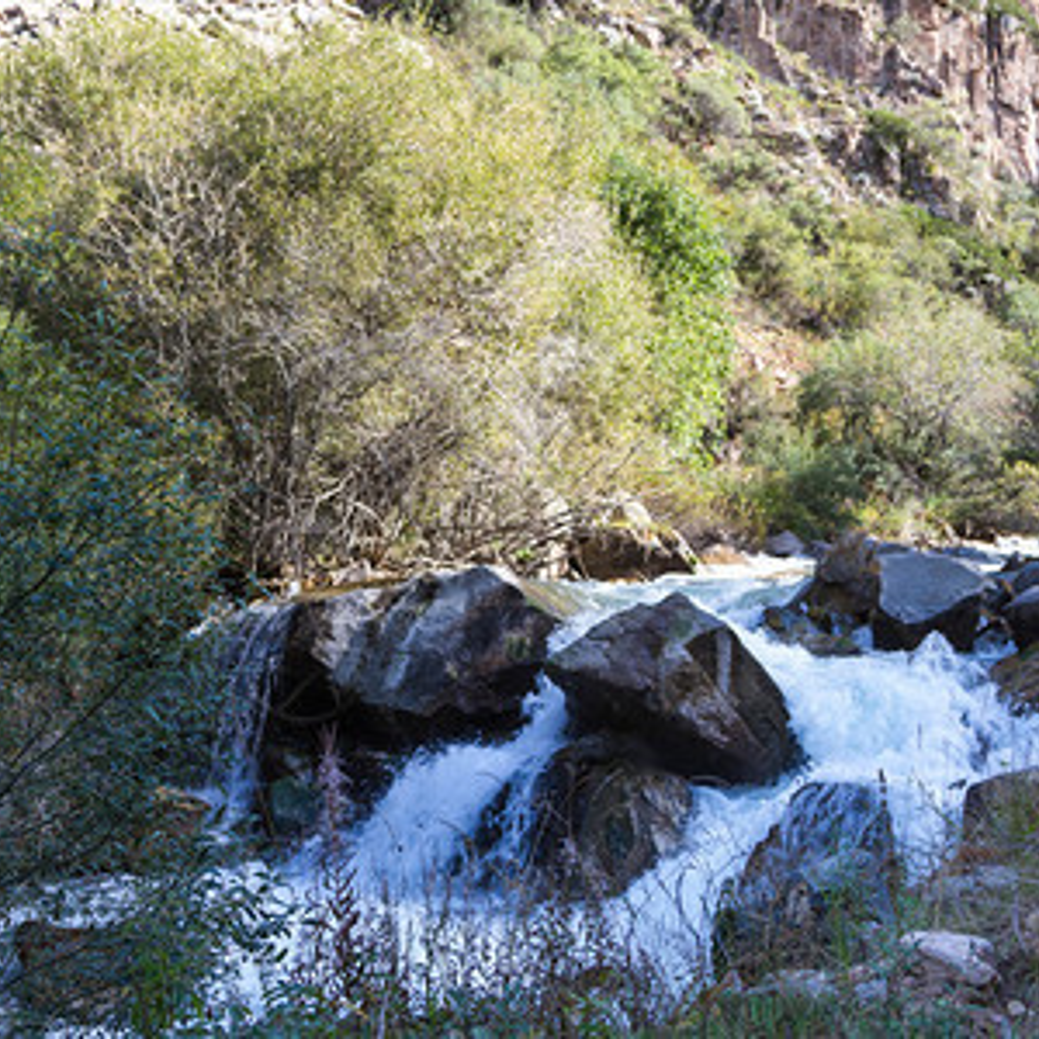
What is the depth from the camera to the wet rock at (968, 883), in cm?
335.0
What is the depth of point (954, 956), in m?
2.712
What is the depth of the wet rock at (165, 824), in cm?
364.3
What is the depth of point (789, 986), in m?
2.873
